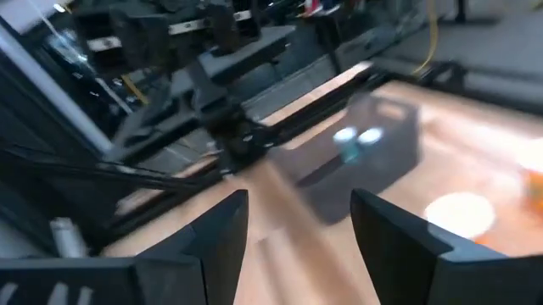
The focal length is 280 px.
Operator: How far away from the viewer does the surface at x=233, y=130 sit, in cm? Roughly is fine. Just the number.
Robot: 57
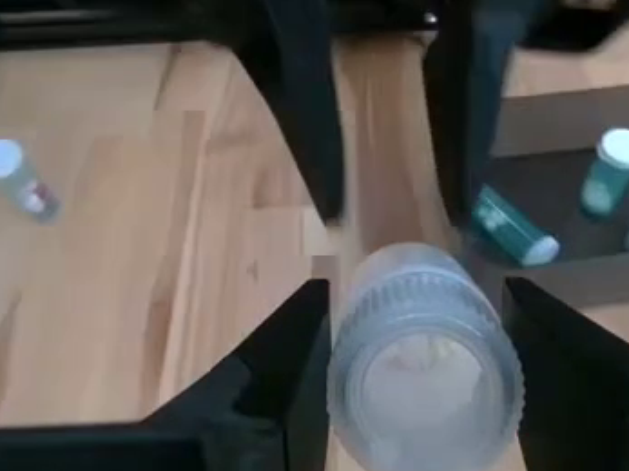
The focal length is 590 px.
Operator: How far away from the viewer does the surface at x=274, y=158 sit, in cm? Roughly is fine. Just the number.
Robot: 43
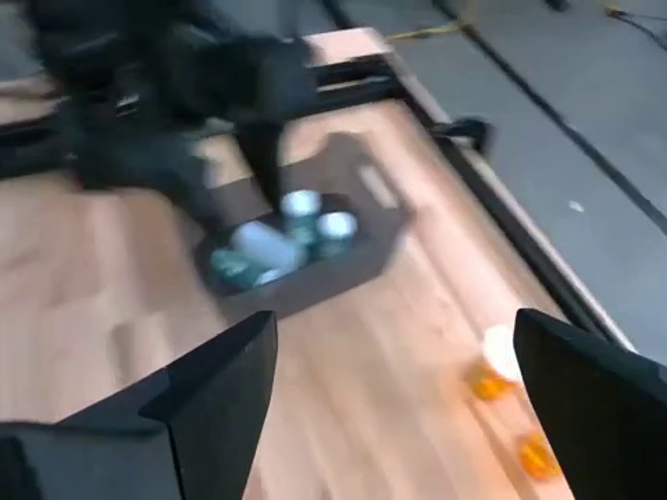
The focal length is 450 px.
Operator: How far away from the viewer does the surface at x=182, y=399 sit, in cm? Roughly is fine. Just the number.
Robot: 6
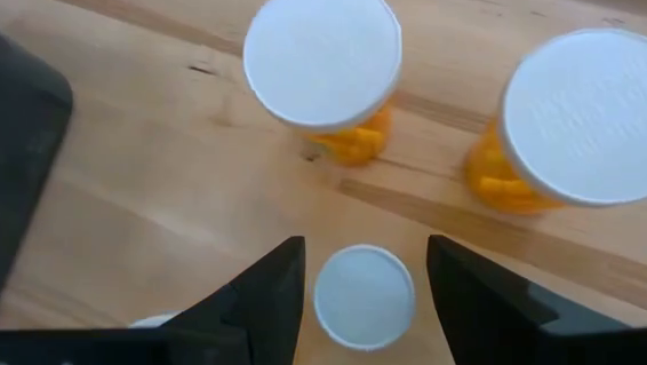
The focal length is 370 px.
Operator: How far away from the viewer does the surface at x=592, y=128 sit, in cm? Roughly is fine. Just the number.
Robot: 8
